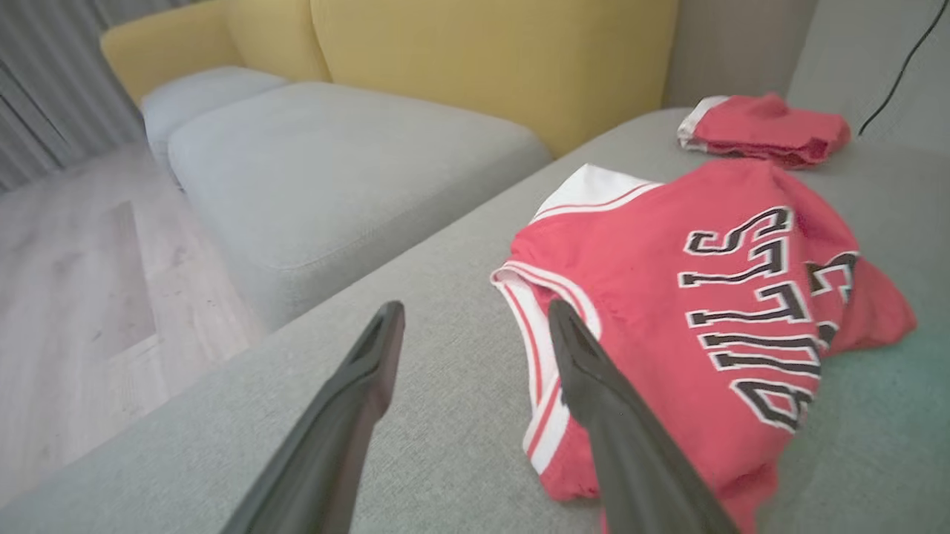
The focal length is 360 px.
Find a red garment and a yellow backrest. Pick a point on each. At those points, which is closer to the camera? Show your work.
Red garment: at (703, 265), depth ~ 23.9 cm
Yellow backrest: at (549, 64), depth ~ 65.5 cm
Comparison: 23.9 < 65.5
Closer to the camera: red garment
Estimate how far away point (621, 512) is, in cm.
6.3
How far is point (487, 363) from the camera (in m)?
0.25
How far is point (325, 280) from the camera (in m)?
0.48
